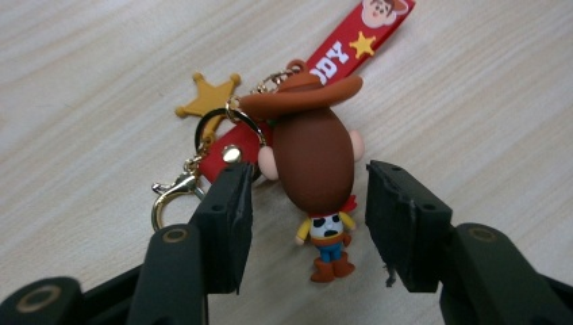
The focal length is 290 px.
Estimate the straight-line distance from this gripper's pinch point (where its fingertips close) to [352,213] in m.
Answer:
0.020

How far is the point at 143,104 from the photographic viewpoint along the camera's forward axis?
0.406 ft

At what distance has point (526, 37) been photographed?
127 millimetres

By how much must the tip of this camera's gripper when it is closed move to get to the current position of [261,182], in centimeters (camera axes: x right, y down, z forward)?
(-2.0, 0.0, 0.4)

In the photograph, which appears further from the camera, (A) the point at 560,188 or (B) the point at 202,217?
(A) the point at 560,188

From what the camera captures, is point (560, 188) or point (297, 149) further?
point (560, 188)

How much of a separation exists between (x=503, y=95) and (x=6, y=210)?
0.209 metres

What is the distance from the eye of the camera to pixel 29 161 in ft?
0.395

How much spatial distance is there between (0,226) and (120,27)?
0.314ft

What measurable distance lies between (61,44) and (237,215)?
12.3 centimetres

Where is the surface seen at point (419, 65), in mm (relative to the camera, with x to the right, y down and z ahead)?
(57, -42, 125)

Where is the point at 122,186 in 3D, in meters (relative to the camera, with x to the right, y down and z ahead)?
(-0.066, 0.009, 0.118)

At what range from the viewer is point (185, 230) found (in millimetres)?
65

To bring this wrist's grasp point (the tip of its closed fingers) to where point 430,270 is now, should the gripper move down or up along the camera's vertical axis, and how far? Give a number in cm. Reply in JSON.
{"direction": "down", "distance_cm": 1.8}

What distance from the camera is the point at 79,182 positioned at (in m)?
0.118

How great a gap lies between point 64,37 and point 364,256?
160 mm

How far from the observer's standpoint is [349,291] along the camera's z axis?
0.358ft

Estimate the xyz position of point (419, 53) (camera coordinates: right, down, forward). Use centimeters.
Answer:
(5.7, -4.7, 12.6)

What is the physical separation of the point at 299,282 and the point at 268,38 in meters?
0.102

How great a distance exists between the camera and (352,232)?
0.372 feet

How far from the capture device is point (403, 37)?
5.02 inches

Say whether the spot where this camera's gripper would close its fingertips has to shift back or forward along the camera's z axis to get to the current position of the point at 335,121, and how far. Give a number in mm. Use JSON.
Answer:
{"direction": "back", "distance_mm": 31}

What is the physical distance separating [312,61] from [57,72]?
112mm

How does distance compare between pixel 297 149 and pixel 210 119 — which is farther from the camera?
pixel 210 119

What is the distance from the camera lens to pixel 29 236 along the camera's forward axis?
0.115 meters
